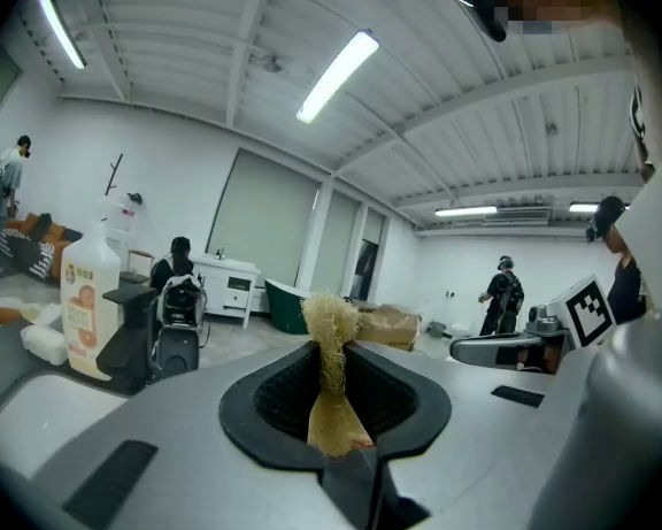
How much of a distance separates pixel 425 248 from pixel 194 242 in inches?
205.20

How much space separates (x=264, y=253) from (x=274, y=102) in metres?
2.23

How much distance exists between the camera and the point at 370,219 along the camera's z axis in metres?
3.91

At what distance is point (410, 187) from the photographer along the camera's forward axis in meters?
3.18

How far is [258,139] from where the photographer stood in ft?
7.31

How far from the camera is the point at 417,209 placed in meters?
3.87

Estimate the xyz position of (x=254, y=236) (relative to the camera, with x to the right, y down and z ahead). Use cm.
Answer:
(-123.6, -46.0, 265.4)

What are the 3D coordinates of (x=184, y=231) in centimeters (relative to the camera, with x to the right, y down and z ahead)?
(-208.5, -45.6, 201.5)

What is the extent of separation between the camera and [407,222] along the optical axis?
172.05 inches

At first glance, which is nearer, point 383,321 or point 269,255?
point 383,321

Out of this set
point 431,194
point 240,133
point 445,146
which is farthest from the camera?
point 431,194

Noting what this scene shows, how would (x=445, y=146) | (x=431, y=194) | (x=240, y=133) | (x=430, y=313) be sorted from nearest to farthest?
1. (x=445, y=146)
2. (x=240, y=133)
3. (x=431, y=194)
4. (x=430, y=313)

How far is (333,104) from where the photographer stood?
1.62 metres

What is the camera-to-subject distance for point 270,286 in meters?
2.27

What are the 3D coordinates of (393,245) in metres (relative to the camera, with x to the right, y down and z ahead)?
(1.538, -0.473, 4.129)

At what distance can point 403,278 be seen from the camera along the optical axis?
443.5 cm

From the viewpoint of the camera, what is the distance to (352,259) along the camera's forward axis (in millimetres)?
3601

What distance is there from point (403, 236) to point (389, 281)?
4.121ft

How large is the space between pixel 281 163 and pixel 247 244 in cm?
151.3

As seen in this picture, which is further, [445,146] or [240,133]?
[240,133]

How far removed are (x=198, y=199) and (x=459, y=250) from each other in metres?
5.45

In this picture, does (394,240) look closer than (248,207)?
No

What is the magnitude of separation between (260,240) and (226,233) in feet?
1.77
